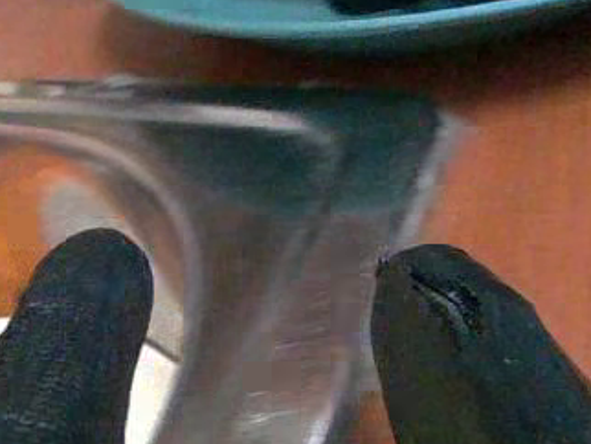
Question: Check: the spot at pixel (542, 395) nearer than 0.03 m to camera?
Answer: no

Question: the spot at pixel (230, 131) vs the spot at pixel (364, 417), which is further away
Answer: The farther one is the spot at pixel (230, 131).

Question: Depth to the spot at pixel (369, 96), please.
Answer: 0.217 m.

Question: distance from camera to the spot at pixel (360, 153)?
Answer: 0.197 m from the camera.

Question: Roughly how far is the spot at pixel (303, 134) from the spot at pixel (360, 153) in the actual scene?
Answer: Around 0.019 m.

